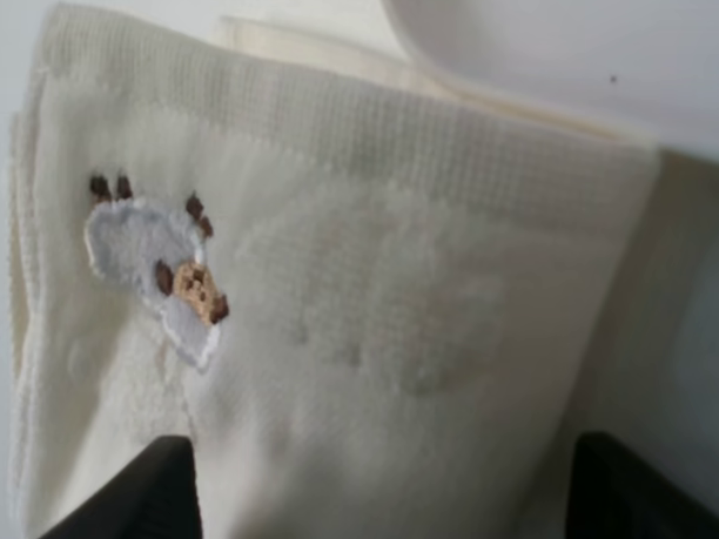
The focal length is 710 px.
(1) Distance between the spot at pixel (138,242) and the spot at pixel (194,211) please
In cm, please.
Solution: 1.7 centimeters.
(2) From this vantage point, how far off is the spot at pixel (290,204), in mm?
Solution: 116 millimeters.
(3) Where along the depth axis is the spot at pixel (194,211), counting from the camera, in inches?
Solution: 5.3 inches.
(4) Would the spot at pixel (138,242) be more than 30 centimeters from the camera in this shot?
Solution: Nope.
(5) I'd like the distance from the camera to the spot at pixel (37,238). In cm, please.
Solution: 15.5 centimeters.
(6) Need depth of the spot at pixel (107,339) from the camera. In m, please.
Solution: 0.157 meters.
